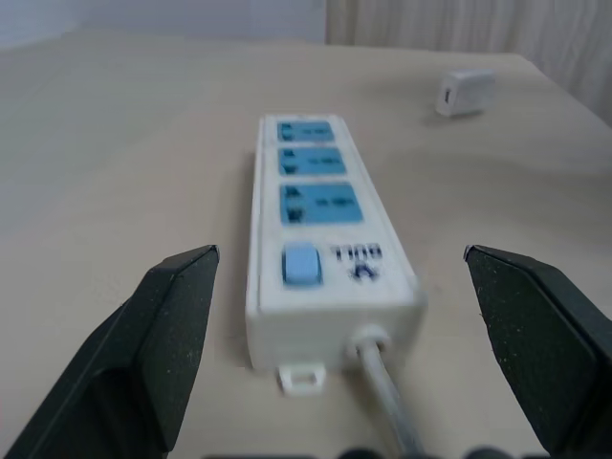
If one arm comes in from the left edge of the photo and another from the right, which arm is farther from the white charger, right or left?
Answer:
left
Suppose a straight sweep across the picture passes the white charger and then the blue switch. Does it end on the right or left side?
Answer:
left
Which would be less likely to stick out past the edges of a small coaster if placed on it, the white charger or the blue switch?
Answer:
the blue switch
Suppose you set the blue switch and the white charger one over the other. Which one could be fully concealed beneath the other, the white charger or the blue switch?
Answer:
the blue switch
